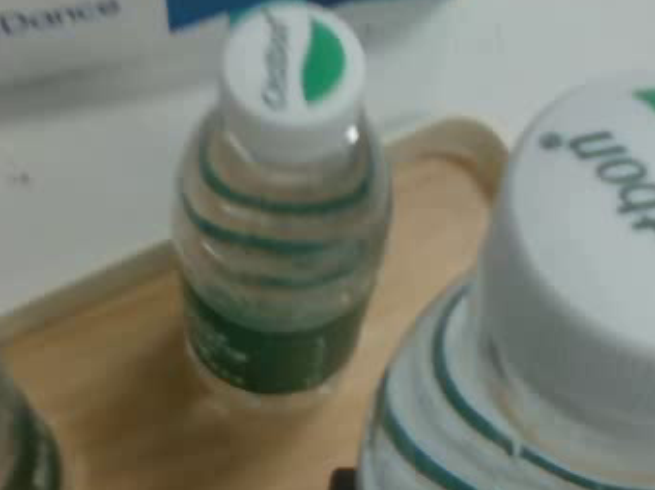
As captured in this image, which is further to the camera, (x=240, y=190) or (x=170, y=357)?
(x=170, y=357)

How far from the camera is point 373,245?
30.1 centimetres

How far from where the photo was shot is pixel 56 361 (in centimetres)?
41.4

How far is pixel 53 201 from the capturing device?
44.0 cm

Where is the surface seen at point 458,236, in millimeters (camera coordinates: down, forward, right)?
(-3, 450, 51)

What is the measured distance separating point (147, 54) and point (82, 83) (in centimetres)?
2.8

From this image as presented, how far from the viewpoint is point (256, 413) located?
1.343 ft

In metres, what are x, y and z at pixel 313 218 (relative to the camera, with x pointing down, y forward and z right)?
(-0.006, 0.279, -0.003)

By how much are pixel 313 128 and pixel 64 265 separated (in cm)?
20.4

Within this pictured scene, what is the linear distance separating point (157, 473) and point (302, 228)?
0.516 feet

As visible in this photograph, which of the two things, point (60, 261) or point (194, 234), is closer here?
point (194, 234)

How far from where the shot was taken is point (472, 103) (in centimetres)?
46.7

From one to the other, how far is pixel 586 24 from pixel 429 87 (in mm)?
73

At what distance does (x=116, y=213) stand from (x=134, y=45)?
0.064m

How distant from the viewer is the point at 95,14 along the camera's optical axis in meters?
0.426

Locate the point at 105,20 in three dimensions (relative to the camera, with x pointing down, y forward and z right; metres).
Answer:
(-0.082, 0.431, -0.081)

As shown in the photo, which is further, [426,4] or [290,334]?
[426,4]

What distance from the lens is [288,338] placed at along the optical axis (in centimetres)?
32.7

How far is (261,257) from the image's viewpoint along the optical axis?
0.288 metres

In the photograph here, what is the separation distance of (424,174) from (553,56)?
7.5 cm

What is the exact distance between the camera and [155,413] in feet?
1.346
